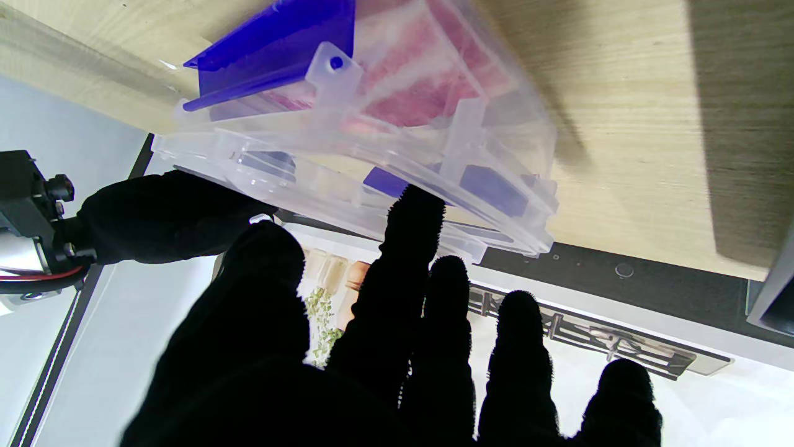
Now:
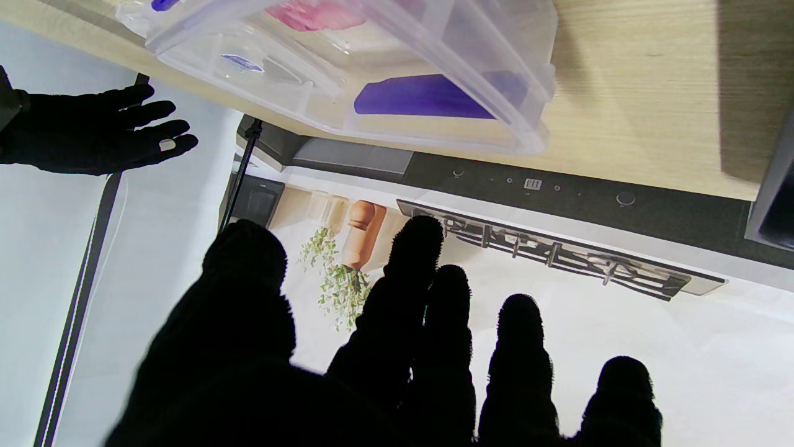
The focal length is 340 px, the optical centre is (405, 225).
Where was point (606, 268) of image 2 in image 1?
[610, 343]
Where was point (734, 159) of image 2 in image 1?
[729, 244]
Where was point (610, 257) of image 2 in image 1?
[612, 331]
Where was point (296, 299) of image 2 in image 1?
hidden
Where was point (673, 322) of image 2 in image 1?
[682, 404]
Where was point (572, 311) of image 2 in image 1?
[577, 387]
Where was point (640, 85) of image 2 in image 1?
[633, 183]
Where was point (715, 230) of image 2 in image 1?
[715, 306]
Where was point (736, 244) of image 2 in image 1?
[737, 321]
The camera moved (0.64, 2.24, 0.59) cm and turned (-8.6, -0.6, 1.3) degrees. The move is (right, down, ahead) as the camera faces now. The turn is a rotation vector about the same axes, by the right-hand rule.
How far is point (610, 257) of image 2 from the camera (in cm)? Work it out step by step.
Same point in image 1: (612, 331)
Lens distortion: small
With the camera's turn undone = (612, 331) rotated by (8.6, 0.6, -1.3) degrees = (612, 273)
Shift in y = 273 − 257 = 16 px
Pixels from centre = 273 − 225 = 48 px
Depth = (focal length × move down − pixels from centre × move ahead) ÷ shift = (340 × 2.24 − 48 × 0.59) ÷ 16 = (761.6 − 28.32) ÷ 16 = 733.28 ÷ 16 = 45.8 cm
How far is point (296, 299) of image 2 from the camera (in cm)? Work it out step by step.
Same point in image 1: hidden, so can't triangulate
Depth ≈ 78.4 cm
